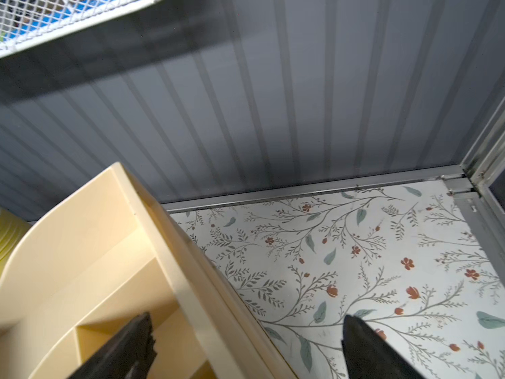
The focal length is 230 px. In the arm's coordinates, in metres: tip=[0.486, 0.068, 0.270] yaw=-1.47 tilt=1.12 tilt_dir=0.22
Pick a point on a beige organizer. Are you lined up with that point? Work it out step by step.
Beige organizer: pixel (107, 261)
Spot straight below the gripper: (296, 367)
Error right in the image ≈ -0.131 m
Error up in the image ≈ 0.056 m
Image right, in the arm's axes = (cos(yaw), sin(yaw)) = (cos(-1.47), sin(-1.47)) = (0.101, -0.995)
Image up, in the arm's axes = (-sin(yaw), cos(yaw)) = (0.995, 0.101)
Move = error right × image right + error up × image up = -0.131 × (0.101, -0.995) + 0.056 × (0.995, 0.101) = (0.042, 0.136) m
Goal = tip + move = (0.486, 0.068) + (0.042, 0.136) = (0.528, 0.204) m
Length of the move = √(0.042² + 0.136²) = 0.142 m
Lined up (within 0.02 m)? 0.142 ≥ 0.02, so no
